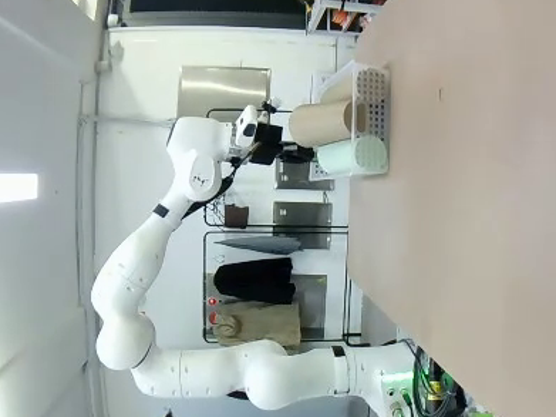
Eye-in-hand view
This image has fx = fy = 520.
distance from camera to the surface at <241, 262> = 431cm
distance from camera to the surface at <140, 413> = 433cm
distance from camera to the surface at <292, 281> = 434cm
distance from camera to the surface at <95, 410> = 412cm
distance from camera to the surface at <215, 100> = 425cm
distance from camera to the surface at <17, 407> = 265cm
